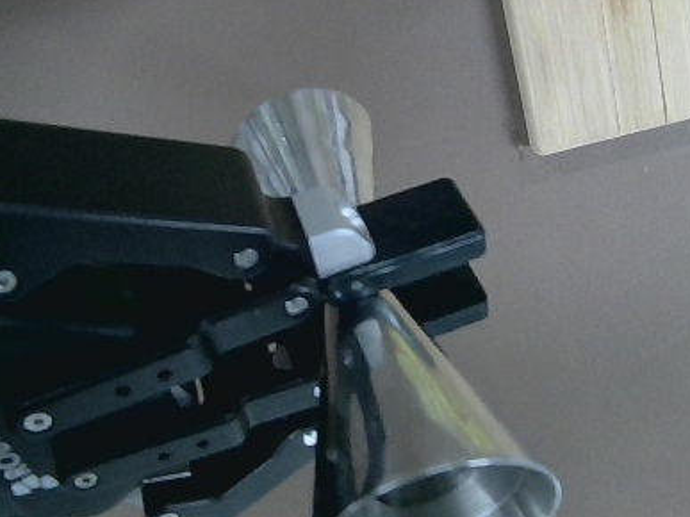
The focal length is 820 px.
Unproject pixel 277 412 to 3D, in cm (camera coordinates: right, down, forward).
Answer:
(-1.7, 3.8, 20.3)

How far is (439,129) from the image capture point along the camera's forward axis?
419 mm

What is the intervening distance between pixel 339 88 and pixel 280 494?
252 mm

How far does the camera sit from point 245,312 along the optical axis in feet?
0.579

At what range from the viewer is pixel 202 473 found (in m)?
0.222

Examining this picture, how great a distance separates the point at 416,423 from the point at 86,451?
0.084 metres

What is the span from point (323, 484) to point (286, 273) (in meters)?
0.044

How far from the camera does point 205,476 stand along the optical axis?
22.2 cm

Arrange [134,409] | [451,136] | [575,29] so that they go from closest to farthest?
[134,409] < [575,29] < [451,136]

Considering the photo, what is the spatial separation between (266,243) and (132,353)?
0.124 feet

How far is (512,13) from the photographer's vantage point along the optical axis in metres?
0.383

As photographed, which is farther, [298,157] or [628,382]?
[628,382]

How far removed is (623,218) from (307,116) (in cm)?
27.3

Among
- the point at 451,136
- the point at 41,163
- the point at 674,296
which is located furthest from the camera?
the point at 674,296

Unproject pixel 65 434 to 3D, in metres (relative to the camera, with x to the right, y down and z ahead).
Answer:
(-0.065, 0.041, 0.191)

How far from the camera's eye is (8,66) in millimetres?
401

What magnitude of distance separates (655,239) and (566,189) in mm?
58

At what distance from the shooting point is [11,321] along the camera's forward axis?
164mm

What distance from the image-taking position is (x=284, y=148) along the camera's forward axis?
0.690ft

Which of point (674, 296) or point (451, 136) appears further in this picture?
point (674, 296)

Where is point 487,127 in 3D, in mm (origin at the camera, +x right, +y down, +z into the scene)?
(73, -67, 419)

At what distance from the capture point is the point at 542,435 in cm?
49.5

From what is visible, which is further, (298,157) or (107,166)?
(298,157)
